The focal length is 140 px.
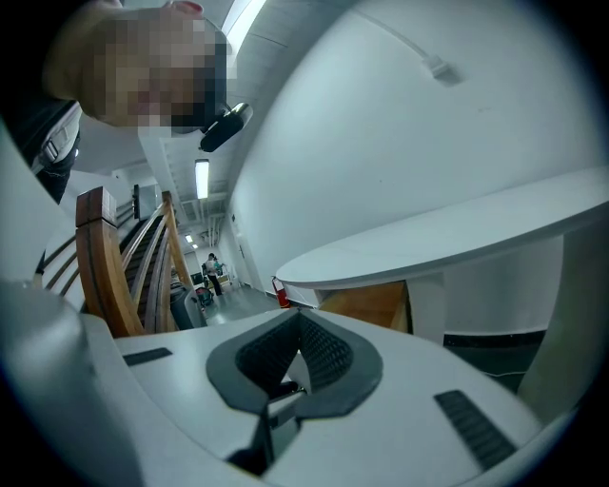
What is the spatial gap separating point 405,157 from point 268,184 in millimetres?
1300

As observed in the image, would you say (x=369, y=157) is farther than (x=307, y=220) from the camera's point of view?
No

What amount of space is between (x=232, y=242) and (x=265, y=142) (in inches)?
116.19

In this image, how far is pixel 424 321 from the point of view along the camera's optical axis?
217 millimetres

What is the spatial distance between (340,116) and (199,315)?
8.413 ft

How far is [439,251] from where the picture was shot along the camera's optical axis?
0.464 feet

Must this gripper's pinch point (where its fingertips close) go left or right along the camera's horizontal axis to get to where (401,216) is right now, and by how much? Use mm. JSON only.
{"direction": "right", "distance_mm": 477}

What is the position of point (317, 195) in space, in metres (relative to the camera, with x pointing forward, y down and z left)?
(1.014, -0.332, -0.089)

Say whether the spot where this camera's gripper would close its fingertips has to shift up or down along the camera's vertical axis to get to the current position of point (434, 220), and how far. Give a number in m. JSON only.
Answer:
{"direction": "up", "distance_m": 0.113}

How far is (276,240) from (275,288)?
0.627 meters

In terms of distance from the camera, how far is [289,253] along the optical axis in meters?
1.534

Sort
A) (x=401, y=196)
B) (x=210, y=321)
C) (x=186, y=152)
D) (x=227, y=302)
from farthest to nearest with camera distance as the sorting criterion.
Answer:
(x=227, y=302) > (x=210, y=321) > (x=186, y=152) > (x=401, y=196)

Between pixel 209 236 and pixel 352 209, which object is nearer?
pixel 352 209

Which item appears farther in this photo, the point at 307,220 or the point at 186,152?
the point at 186,152

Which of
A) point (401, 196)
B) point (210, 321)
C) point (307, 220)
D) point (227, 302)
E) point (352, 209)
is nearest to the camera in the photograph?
point (401, 196)

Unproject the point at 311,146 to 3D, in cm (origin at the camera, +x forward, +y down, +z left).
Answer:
(91.5, -67.1, -4.6)

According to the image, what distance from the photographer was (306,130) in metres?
0.895

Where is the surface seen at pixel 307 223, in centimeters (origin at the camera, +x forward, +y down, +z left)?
(117.7, -14.9, -2.2)

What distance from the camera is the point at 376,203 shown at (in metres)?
0.703

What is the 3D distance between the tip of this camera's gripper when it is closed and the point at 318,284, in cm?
11.4

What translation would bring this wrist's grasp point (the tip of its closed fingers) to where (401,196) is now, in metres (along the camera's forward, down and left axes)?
(0.490, -0.267, -0.465)

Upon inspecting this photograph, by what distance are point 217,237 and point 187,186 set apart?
224.3 cm

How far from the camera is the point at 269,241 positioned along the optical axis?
5.992ft

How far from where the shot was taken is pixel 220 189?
2.870 meters

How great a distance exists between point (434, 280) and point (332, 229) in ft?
2.687

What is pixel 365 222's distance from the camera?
786 millimetres

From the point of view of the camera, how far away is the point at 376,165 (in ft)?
2.101
